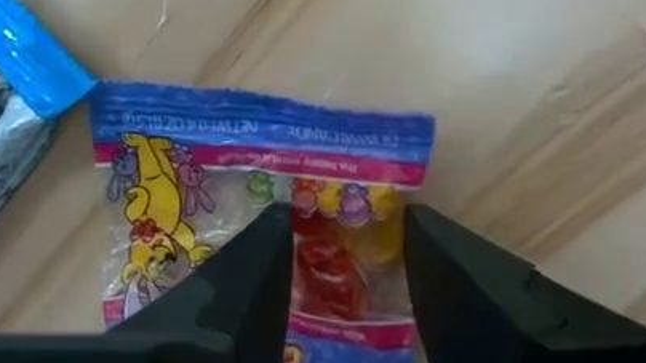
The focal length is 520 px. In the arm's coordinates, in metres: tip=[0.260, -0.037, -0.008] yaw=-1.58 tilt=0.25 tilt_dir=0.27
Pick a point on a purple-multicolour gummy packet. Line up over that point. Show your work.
Purple-multicolour gummy packet: at (264, 195)
Where the gripper would land: (349, 226)
Offset right in the image ~ -0.018 m
Offset up in the image ~ 0.007 m
Image right, in the arm's axes = (cos(yaw), sin(yaw)) = (cos(-1.58), sin(-1.58)) = (-0.009, -1.000)
Image up, in the arm's axes = (-sin(yaw), cos(yaw)) = (1.000, -0.009)
Move = offset right * image right + offset up * image up = -0.018 * (-0.009, -1.000) + 0.007 * (1.000, -0.009) = (0.007, 0.018) m
Target = tip + move = (0.260, -0.037) + (0.007, 0.018) = (0.267, -0.019) m
Distance to move = sqrt(0.007**2 + 0.018**2) = 0.019 m
Lined up before moving (within 0.02 m)? 0.019 < 0.02, so yes
